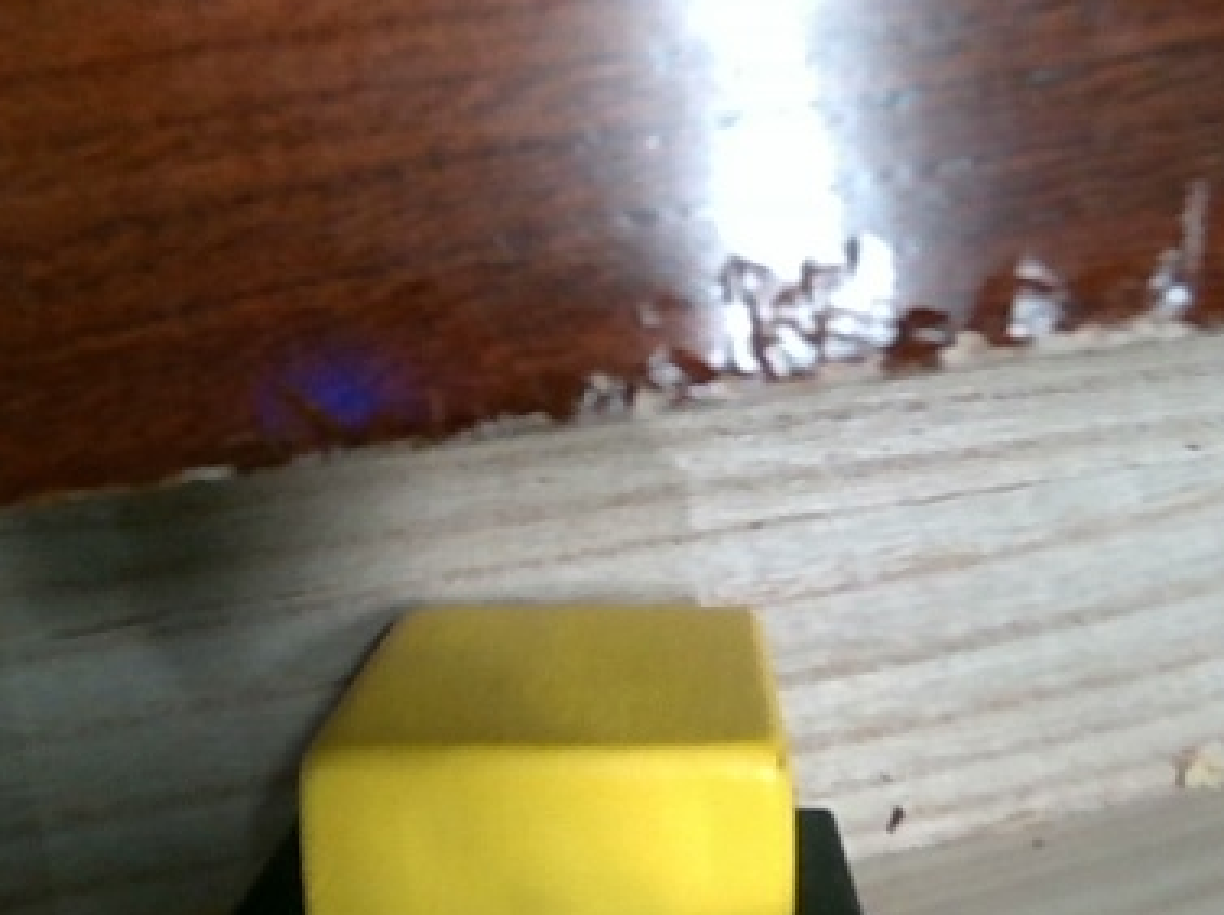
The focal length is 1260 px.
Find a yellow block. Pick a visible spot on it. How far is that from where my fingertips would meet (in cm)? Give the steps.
Where the fingertips would meet: at (574, 877), depth ≈ 16.4 cm
Yellow block: at (543, 786), depth ≈ 12.6 cm
Ahead = object depth - fingertip depth = 12.6 - 16.4 = -3.8 cm
Right of the fingertips ≈ -0.1 cm
Down from the fingertips ≈ -2.3 cm
Total distance = √(ahead² + right² + down²) = √((-3.8)² + (-0.1)² + (-2.3)²) = 4.4 cm
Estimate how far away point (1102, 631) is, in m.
0.20
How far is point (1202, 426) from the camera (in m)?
0.20
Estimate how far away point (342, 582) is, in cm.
17.5
